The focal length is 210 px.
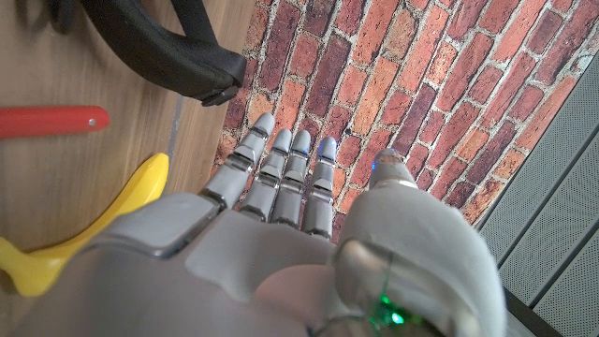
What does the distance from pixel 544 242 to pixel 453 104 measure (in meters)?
1.024

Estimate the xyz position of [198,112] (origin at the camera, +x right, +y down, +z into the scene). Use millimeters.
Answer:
(-185, -103, 368)

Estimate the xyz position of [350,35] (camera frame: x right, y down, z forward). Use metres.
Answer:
(0.117, -0.323, 0.517)

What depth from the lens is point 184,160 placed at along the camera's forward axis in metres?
0.382

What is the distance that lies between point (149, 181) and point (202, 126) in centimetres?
18.8

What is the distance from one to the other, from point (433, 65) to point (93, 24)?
65.8 cm

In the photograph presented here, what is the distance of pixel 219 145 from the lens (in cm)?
57.5

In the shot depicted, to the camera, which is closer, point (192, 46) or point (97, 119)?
point (97, 119)

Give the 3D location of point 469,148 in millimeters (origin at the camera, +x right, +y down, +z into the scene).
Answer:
(503, -77, 631)

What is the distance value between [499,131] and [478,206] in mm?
234

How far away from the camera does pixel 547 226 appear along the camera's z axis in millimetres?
1039

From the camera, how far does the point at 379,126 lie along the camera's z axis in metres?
0.597

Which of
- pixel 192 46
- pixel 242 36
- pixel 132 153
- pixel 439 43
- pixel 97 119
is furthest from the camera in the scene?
pixel 439 43

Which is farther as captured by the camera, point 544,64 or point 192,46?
point 544,64

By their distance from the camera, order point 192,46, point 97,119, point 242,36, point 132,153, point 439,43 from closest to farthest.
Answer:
point 97,119
point 192,46
point 132,153
point 242,36
point 439,43

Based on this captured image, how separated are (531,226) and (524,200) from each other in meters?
0.132

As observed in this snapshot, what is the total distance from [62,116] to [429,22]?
2.213ft

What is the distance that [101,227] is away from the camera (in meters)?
0.206

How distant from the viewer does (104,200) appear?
0.719 feet

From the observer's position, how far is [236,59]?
21.5 centimetres

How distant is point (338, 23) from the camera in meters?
0.507

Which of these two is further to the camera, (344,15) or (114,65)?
(344,15)

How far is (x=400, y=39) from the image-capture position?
0.520 m
